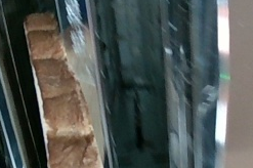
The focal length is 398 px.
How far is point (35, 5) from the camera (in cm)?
20.2
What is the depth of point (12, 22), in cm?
20.5
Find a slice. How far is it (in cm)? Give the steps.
Pixel: (68, 156)
Edges: (44, 137), (93, 130)
Size in the image = √((93 − 44)² + (137 − 130)²) = 49 px
Actual size ≈ 1.8 cm
Depth = focal length × actual size ÷ size in the image = 398 × 1.8 ÷ 49 = 14.6 cm
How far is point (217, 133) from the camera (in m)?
0.231
